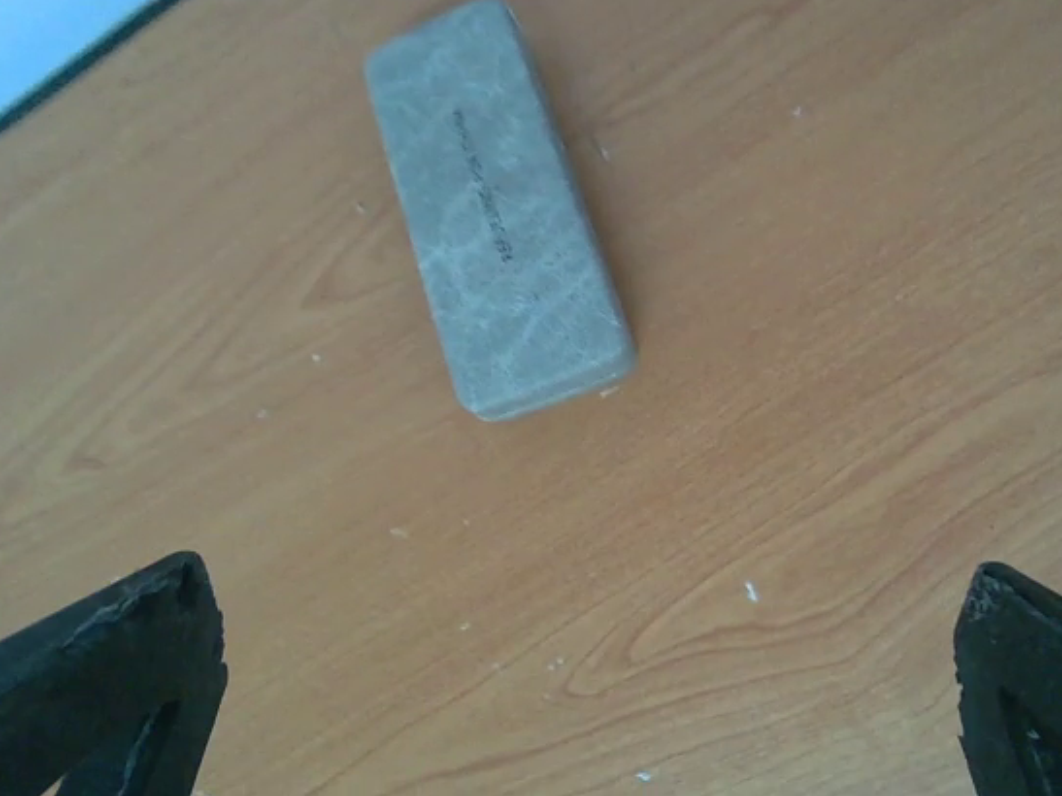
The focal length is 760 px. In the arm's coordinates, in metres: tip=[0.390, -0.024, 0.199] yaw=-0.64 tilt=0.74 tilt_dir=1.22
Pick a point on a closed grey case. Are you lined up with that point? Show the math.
Closed grey case: at (496, 237)
Spot straight below the gripper: (725, 530)
Error right in the image: about -0.075 m
Error up in the image: about 0.105 m
Image right, in the arm's axes = (cos(yaw), sin(yaw)) = (cos(-0.64), sin(-0.64)) = (0.802, -0.597)
Image up, in the arm's axes = (-sin(yaw), cos(yaw)) = (0.597, 0.802)
Move = error right * image right + error up * image up = -0.075 * (0.802, -0.597) + 0.105 * (0.597, 0.802) = (0.003, 0.129) m
Goal = tip + move = (0.390, -0.024) + (0.003, 0.129) = (0.393, 0.105) m
Length of the move = sqrt(0.003^2 + 0.129^2) = 0.129 m
Lined up (within 0.02 m)? 0.129 >= 0.02, so no
